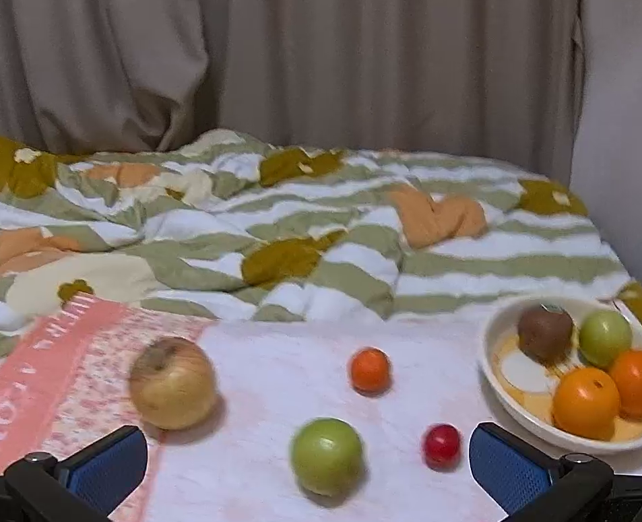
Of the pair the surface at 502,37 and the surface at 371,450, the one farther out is the surface at 502,37.
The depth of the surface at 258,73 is 1.422 meters.
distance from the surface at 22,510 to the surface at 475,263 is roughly 0.928 meters
